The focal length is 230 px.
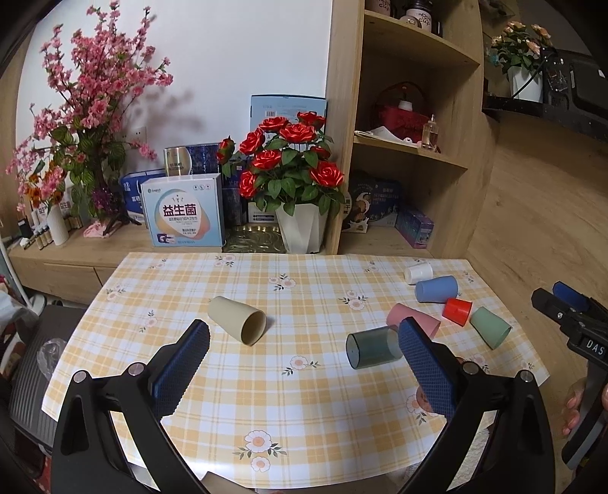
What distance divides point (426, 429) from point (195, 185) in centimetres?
81.9

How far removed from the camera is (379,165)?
2.974 feet

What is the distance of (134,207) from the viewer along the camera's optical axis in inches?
32.79

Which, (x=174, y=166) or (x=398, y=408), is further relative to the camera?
(x=174, y=166)

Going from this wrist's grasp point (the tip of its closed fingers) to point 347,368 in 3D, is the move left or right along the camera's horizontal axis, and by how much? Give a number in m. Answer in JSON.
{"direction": "right", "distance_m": 0.081}

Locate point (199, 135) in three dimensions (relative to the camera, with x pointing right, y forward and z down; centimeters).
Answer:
(-42.3, 80.3, -48.0)

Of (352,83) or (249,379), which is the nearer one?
(249,379)

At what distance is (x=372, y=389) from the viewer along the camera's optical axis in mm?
344

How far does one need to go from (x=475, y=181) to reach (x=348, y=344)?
2.212 feet

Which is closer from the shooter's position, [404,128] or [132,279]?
[132,279]

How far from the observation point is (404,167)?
2.991 ft

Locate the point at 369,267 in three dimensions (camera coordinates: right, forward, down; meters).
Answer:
(0.195, 0.669, 0.045)

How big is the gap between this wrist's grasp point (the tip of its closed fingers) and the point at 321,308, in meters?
0.397

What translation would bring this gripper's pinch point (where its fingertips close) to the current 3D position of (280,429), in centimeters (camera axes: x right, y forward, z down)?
(-3.4, 14.6, 23.0)

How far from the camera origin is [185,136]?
798mm

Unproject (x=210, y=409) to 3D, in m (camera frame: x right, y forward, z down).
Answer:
(-0.147, 0.289, 0.249)

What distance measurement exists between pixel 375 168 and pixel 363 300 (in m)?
0.620

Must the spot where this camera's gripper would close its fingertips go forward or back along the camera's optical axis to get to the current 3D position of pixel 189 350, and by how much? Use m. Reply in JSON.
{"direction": "back", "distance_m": 0.045}

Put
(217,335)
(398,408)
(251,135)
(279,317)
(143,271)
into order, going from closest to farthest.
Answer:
1. (398,408)
2. (217,335)
3. (279,317)
4. (251,135)
5. (143,271)

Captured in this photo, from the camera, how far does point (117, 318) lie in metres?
0.402

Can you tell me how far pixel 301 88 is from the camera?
0.741m

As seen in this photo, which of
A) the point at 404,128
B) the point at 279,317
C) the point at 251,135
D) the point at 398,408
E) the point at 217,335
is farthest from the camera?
the point at 404,128

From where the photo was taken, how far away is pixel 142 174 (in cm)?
78.8

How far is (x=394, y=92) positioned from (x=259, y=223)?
75.4 centimetres

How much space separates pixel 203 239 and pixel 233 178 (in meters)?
0.244

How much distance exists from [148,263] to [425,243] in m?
0.980

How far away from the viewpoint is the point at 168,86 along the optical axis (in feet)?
2.184
